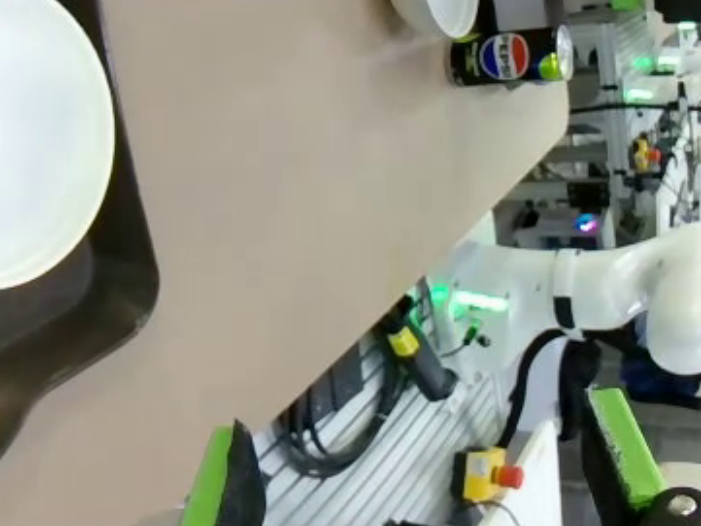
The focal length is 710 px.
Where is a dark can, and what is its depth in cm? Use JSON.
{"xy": [531, 55], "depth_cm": 65.2}
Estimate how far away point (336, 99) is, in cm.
51.4
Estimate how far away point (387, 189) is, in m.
0.58
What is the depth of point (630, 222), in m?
2.63
